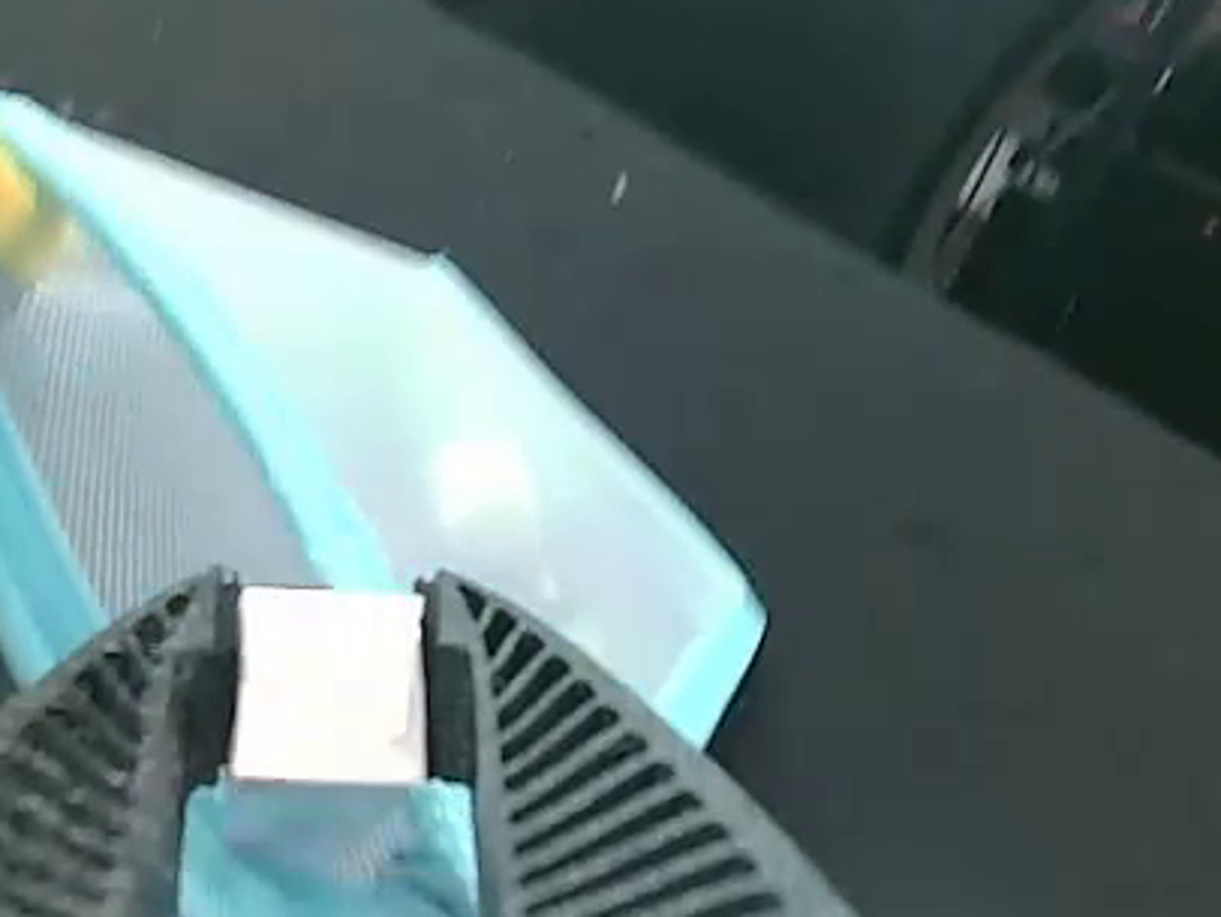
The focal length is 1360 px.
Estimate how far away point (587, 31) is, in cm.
72.7
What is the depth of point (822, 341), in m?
0.414
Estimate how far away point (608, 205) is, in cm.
45.0
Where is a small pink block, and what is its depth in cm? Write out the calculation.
Position in the image: (329, 693)
Opposite edges: (327, 783), (335, 594)
Span in pixels = √((335 - 327)² + (783 - 594)²) = 189 px
True span ≈ 1.7 cm
Depth = focal length · true span / span in pixels = 1360 · 1.7 / 189 = 12.2 cm
